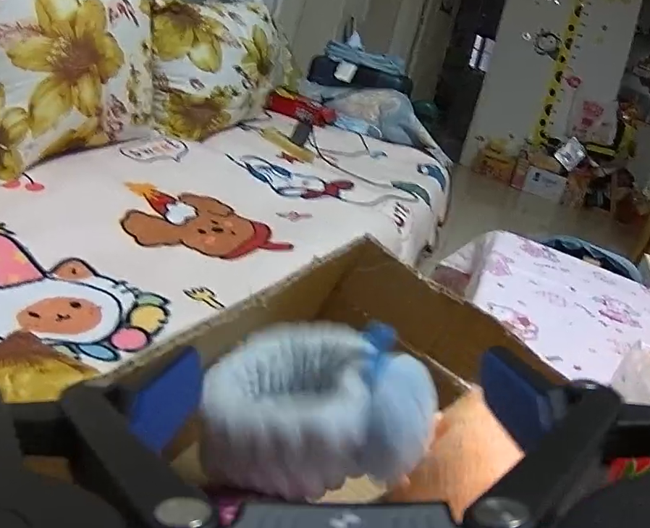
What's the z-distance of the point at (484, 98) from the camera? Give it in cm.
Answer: Depth: 363.1 centimeters.
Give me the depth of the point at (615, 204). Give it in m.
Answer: It's 3.438 meters away.
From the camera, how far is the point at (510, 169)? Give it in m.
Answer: It's 3.609 meters away.
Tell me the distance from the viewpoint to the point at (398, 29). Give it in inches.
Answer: Depth: 130.0 inches.
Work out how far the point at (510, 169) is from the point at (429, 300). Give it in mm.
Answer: I get 3629 millimeters.
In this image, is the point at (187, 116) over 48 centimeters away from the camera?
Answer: Yes
